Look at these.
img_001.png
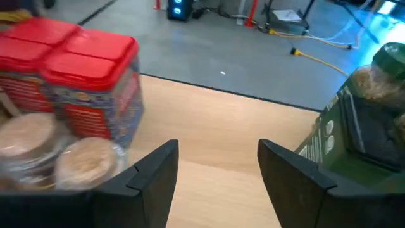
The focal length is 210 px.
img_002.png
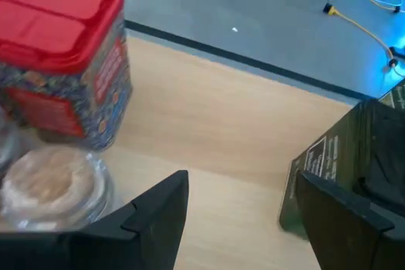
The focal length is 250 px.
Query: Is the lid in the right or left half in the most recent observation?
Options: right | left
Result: left
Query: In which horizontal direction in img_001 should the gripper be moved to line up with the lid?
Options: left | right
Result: right
